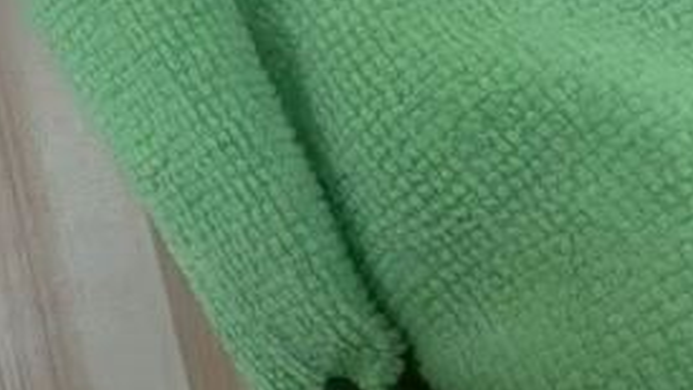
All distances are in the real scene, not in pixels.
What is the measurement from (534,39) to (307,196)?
1.36 inches

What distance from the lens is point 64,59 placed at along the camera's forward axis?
0.115m

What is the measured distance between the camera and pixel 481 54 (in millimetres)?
105

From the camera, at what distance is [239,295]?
0.353 feet

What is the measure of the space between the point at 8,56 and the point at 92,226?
2.9 cm

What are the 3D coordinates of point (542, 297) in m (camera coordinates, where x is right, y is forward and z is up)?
(0.024, 0.101, -0.013)

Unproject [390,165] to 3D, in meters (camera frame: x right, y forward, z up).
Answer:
(0.005, 0.106, 0.003)

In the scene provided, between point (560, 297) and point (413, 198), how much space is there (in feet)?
0.071

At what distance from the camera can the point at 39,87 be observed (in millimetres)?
122

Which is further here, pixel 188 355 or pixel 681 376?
pixel 188 355

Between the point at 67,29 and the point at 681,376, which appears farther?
the point at 67,29

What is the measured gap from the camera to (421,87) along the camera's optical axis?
0.105 metres

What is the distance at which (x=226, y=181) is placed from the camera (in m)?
0.108

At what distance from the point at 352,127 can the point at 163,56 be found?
0.090ft

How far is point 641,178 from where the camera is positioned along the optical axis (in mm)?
99

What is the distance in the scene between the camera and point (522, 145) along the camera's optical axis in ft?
0.334

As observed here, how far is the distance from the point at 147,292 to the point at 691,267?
0.234 feet

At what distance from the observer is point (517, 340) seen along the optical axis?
10.1cm

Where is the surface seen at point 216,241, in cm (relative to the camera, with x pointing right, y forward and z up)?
(-1.8, 10.8, -0.6)
